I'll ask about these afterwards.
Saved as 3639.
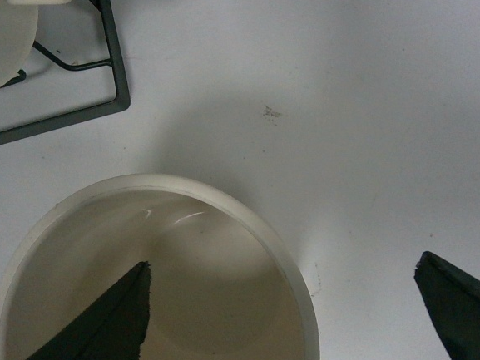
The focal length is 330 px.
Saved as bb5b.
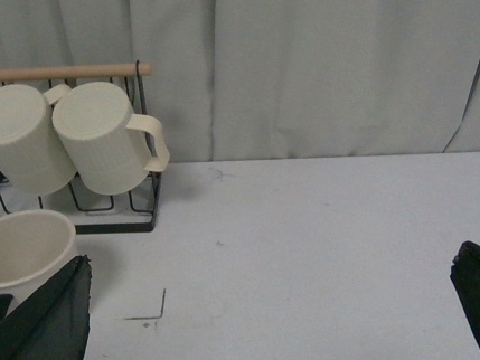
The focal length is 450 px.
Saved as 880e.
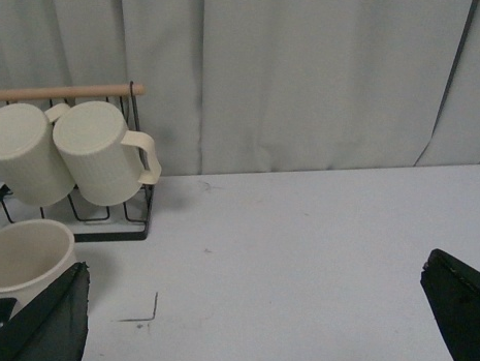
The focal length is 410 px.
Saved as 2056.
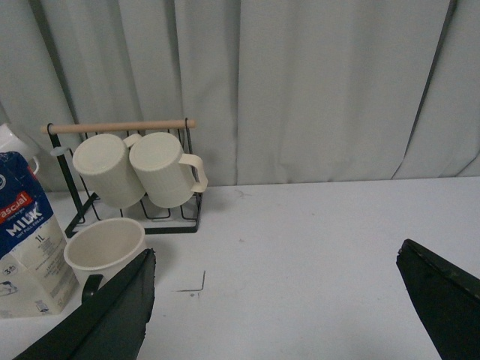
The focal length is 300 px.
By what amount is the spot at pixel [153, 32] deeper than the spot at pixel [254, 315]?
6.3 centimeters

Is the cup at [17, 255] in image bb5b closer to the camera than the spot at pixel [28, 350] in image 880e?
No

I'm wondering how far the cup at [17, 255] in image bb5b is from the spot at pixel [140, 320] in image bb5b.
13.0 centimeters

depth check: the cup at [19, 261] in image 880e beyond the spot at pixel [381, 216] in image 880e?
No

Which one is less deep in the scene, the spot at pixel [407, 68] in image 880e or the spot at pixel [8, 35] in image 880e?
The spot at pixel [8, 35] in image 880e

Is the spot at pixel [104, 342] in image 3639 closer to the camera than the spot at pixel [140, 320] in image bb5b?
Yes

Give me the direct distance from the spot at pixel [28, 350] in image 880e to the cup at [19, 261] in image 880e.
38.2 centimeters

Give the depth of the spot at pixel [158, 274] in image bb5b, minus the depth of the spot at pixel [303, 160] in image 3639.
27.9 centimeters

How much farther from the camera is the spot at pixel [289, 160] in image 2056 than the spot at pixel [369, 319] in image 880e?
17.8 centimeters

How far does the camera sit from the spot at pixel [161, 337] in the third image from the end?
39.2 centimeters

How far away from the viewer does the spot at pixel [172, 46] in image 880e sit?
49.4 centimeters

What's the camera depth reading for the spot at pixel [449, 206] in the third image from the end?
55.0 centimeters

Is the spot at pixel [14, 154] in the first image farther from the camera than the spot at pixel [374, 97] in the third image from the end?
No

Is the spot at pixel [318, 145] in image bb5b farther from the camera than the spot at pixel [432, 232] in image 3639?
Yes

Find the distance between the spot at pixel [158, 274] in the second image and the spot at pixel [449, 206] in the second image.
35.5 centimeters

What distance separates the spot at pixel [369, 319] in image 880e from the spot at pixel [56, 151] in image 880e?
36.1 centimeters

